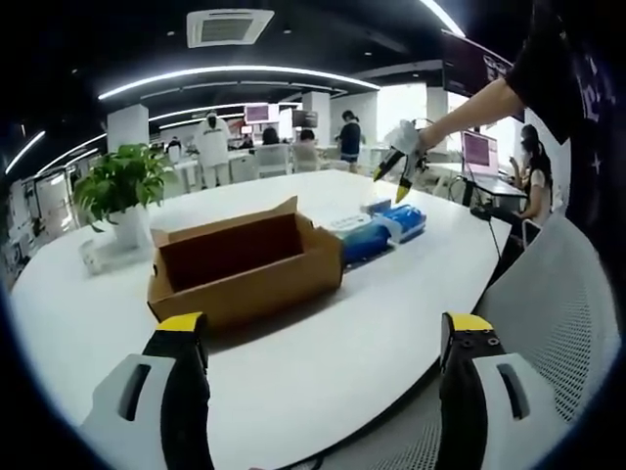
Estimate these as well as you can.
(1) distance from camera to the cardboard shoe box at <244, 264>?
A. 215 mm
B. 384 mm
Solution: B. 384 mm
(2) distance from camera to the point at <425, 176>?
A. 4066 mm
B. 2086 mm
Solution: A. 4066 mm
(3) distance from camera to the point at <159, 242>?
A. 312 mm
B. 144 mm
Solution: A. 312 mm
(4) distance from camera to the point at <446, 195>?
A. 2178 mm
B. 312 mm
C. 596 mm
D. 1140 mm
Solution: A. 2178 mm
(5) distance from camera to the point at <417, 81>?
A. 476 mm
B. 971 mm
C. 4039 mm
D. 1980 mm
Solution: C. 4039 mm
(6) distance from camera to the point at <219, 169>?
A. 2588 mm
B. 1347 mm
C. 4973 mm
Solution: A. 2588 mm
